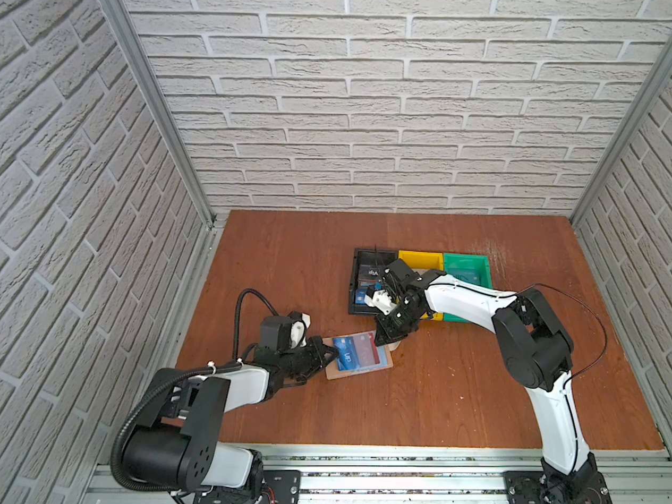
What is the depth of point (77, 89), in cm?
71.3
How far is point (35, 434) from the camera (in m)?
0.627
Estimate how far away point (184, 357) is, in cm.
93.5
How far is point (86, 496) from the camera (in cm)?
74.7
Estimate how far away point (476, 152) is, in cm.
110.5
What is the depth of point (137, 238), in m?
0.898
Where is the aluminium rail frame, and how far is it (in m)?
(515, 495), 0.750 m
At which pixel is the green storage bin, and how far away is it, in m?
(472, 267), 1.186 m
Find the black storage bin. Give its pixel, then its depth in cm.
(367, 264), 109.6 cm
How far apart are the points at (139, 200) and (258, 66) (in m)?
0.424
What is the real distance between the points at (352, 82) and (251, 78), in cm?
24.6
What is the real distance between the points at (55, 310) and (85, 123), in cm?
35.2
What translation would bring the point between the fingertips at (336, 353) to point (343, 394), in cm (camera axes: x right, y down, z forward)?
1.9, 8.5, -3.5
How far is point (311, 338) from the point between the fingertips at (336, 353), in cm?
11.3
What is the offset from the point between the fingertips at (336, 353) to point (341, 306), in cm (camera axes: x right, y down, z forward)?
0.3, -9.9, 11.0
